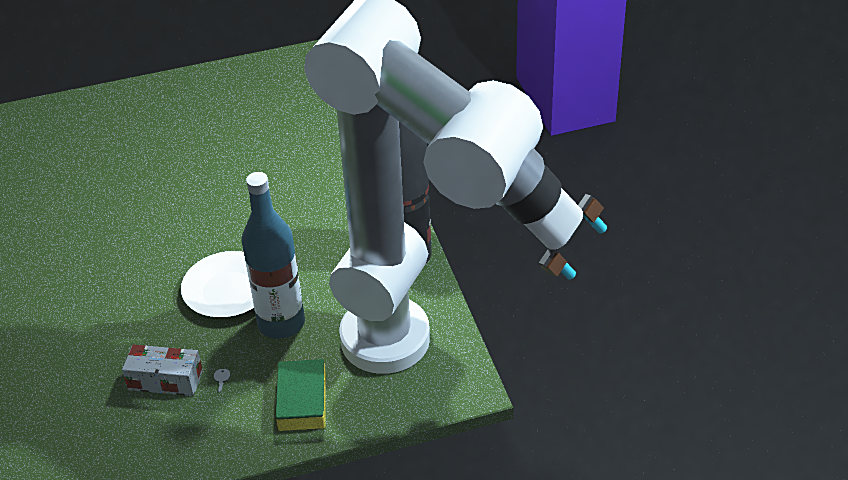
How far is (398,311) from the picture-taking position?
187.5 cm

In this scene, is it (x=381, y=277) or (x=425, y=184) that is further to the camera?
(x=425, y=184)

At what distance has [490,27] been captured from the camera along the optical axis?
12.228ft

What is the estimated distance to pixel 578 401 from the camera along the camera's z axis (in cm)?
271.7

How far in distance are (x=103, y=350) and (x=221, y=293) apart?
207 mm

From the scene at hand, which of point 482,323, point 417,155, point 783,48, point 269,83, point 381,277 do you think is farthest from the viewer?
point 783,48

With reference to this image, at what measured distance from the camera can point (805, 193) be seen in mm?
3162

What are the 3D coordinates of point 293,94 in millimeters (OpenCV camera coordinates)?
(-251, -280, 2428)

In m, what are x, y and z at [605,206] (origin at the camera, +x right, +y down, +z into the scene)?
(0.454, -0.084, 3.155)

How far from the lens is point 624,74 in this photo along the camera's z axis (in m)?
3.540

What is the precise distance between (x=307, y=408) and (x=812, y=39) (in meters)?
2.353

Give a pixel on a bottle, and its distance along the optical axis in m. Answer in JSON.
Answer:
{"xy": [271, 265], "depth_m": 1.867}

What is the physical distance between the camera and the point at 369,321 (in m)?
1.885

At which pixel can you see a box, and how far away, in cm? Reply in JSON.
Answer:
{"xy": [162, 370], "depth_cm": 187.8}

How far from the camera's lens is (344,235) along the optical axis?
214.2cm

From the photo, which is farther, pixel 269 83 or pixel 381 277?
pixel 269 83

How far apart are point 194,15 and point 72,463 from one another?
2.251 meters

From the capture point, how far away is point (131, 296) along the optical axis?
2.058 metres

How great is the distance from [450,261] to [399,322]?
45.27 inches
